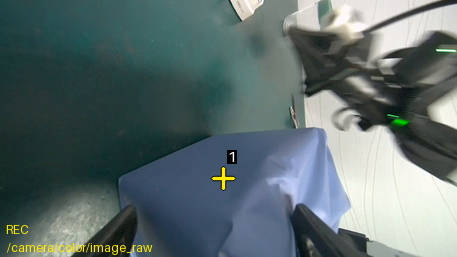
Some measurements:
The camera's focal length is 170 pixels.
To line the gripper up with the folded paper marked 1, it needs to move 0.007 metres to the right.
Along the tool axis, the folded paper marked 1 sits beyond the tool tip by 0.018 metres.
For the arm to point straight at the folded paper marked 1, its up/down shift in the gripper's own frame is 0.009 metres up.
